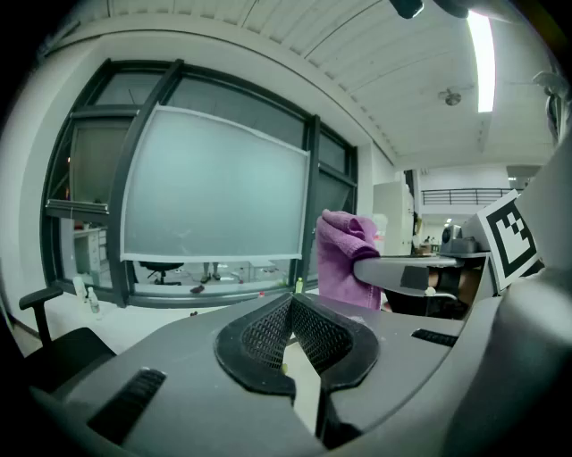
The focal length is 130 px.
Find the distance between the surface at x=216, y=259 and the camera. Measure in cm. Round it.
~103 centimeters
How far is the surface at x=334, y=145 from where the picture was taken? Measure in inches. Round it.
~72 inches
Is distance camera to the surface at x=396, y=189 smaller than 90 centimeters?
No
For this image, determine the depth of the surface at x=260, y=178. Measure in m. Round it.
~1.20 meters
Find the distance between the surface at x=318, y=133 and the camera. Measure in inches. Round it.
~56 inches
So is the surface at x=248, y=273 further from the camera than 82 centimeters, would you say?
Yes
